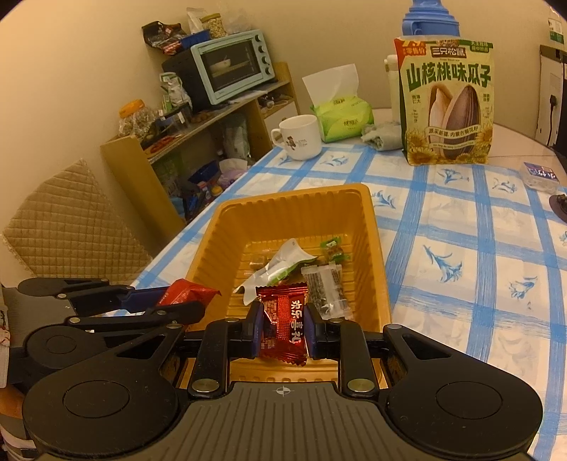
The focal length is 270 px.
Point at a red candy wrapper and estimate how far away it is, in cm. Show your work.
Pixel: (284, 301)
Edge pixels: (281, 285), (281, 360)
Size in pixels = 360 - 285 = 75 px
Actual size ≈ 4.2 cm
Distance = focal length * actual size / size in pixels = 270 * 4.2 / 75 = 15.1 cm
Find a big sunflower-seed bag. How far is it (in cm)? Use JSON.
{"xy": [445, 77], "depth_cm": 31.2}
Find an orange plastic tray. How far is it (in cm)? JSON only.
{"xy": [245, 228], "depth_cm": 39.0}
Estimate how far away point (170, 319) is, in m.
0.17
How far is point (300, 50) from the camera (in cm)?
103.7
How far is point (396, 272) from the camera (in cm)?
29.9
